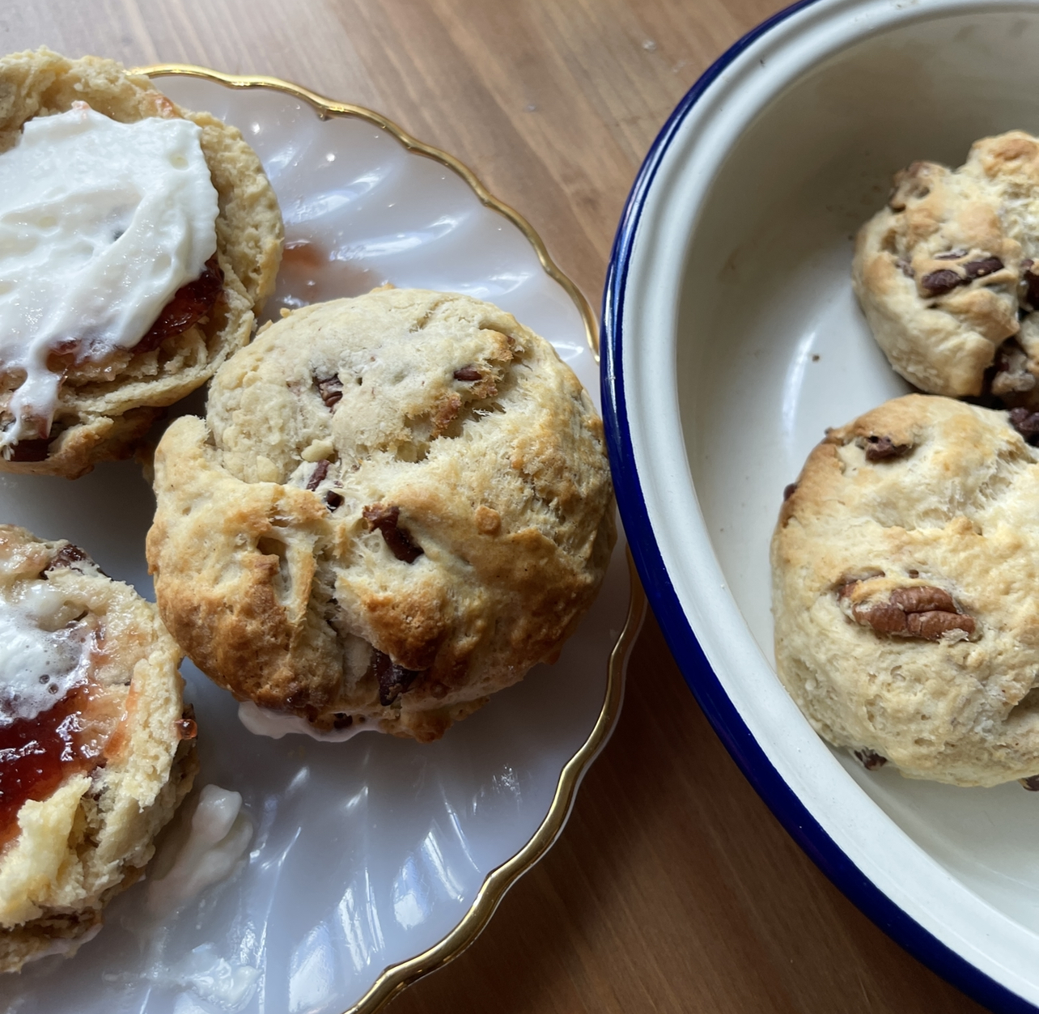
Roughly how far is the scone with cream and jam at pixel (380,513) from the pecan nut piece at pixel (912,613) in the actual scene? Roughly is fine. Tell me briefly.
Roughly 81 mm in a straight line.
Quick one: the pecan nut piece at pixel (912,613) nearer the lens than the spot at pixel (331,115)?
yes
Judging from the image, how far is the spot at pixel (834,616) from the spot at pixel (425,490)? Roughly is fine. Tell me briefly.
Around 67 mm, point to point.
How far is it from the spot at pixel (331,115) over to the spot at pixel (956,183)? Roughly is fine. Tell me briefly.
Approximately 116 mm.
Guess how far the spot at pixel (956,183) is from the lens. Roughly is fine. Tell me briefly.
208 mm from the camera.
What is the distance between the camera and the scone with cream and jam at pixel (380,513)? Roughly is fine. Tell me briefly.
The scone with cream and jam at pixel (380,513) sits about 172 mm away.
